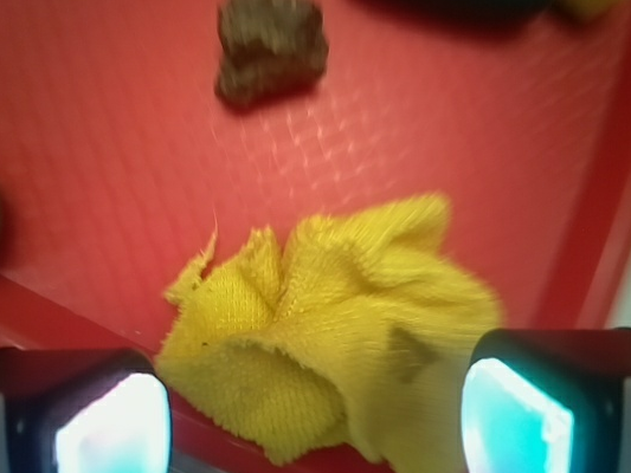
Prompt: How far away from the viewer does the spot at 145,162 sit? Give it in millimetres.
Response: 132

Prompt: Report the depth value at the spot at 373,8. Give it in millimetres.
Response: 139

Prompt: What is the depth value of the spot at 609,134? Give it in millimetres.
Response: 144

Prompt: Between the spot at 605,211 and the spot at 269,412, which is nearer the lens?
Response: spot at 269,412

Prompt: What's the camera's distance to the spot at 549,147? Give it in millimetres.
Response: 146

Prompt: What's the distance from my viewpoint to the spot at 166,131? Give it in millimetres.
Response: 132

